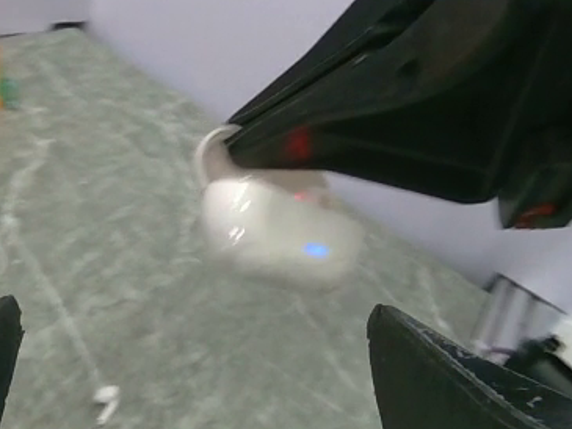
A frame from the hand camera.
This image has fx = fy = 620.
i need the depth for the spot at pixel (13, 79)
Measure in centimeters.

Close to 74.7 cm.

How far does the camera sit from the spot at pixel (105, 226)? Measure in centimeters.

That's 61.0 cm.

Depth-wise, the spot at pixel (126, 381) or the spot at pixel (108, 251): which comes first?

The nearer one is the spot at pixel (126, 381).

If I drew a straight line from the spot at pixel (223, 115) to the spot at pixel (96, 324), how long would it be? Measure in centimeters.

46.9 cm

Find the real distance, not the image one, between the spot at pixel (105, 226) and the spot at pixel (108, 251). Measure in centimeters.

Close to 3.6 cm.

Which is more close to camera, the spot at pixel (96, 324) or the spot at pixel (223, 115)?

The spot at pixel (96, 324) is closer to the camera.

